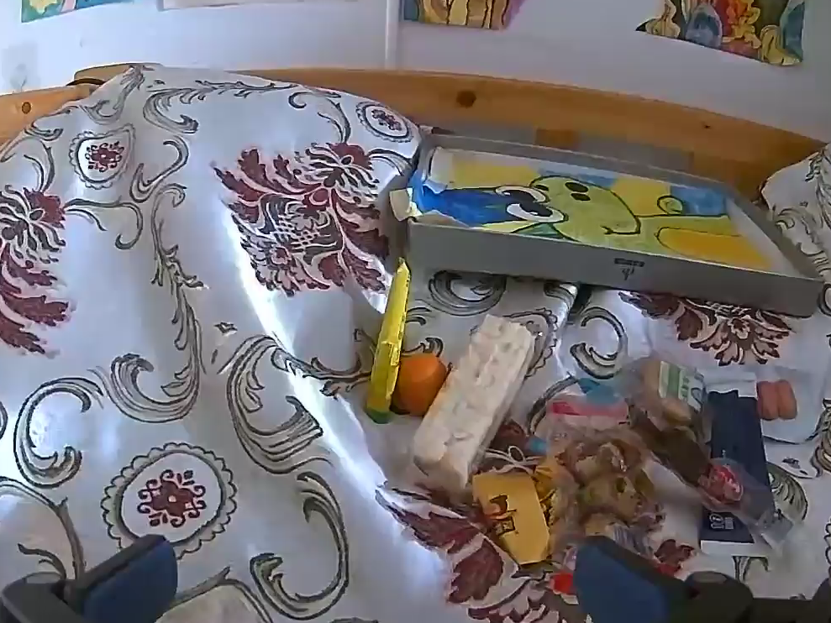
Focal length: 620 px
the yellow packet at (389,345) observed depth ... 13.9 inches.
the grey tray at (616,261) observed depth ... 17.0 inches.
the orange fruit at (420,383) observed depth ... 14.7 inches.
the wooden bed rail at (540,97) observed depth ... 24.6 inches.
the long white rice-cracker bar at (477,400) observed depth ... 13.7 inches.
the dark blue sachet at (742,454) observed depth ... 12.7 inches.
